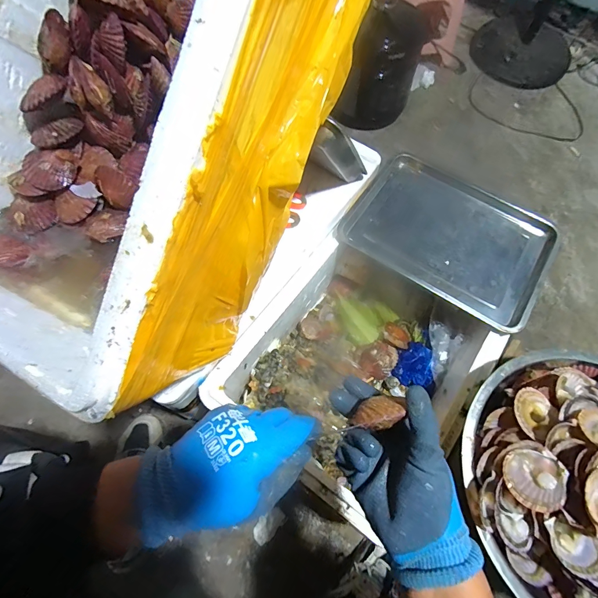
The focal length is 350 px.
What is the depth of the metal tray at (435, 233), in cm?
73.1
